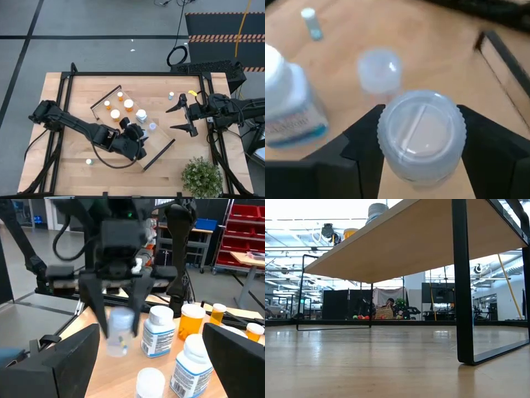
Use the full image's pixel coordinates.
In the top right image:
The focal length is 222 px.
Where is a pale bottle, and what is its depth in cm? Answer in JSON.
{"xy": [421, 132], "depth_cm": 8.5}
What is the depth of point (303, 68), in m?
0.41
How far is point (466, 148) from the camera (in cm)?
8.8
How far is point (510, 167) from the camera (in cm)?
5.9
